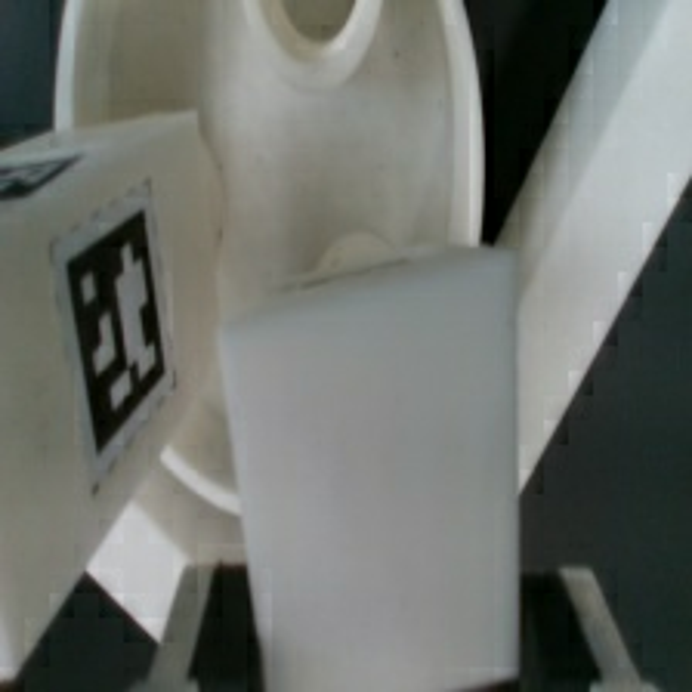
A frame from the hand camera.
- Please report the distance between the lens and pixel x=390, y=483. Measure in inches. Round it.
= 3
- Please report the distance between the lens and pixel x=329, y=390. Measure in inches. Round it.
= 3
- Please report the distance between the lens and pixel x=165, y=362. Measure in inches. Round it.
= 4
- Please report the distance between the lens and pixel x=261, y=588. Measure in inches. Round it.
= 3
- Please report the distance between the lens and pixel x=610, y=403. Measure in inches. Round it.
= 6
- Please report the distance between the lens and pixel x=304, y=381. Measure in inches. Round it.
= 3
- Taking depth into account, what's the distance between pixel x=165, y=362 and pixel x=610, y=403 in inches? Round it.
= 5
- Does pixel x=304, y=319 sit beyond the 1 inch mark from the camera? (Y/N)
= Y
